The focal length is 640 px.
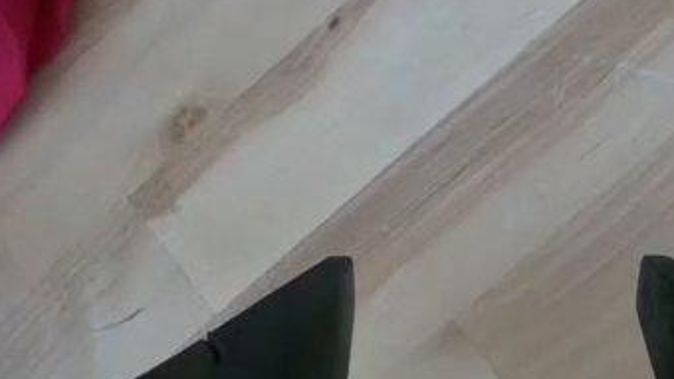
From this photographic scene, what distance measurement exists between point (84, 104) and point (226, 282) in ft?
0.25

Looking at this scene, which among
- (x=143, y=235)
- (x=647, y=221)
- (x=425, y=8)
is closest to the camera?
(x=647, y=221)

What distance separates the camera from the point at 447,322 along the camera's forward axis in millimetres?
188

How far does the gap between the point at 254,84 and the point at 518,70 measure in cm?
8.2

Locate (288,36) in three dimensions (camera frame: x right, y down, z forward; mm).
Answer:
(-14, -48, 205)

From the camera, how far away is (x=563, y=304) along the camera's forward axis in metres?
0.18

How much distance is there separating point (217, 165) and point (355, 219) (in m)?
0.05

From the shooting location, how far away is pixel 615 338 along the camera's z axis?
17.3 cm

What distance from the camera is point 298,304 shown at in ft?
0.29

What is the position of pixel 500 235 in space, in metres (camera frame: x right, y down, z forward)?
(0.048, 0.013, 0.184)

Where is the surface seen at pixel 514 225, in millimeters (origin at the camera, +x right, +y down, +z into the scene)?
(52, 10, 183)

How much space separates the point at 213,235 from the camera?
21.0 centimetres

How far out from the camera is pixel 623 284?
173 millimetres

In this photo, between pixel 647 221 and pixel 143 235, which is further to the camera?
pixel 143 235

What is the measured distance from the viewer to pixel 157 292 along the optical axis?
0.21 m

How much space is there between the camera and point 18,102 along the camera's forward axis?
0.736ft

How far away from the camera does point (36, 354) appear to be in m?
0.23

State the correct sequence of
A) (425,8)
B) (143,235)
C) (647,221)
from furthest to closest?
(143,235) → (425,8) → (647,221)

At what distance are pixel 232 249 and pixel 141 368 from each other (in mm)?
48

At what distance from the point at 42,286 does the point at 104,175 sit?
42 millimetres

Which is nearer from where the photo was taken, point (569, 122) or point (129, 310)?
point (569, 122)
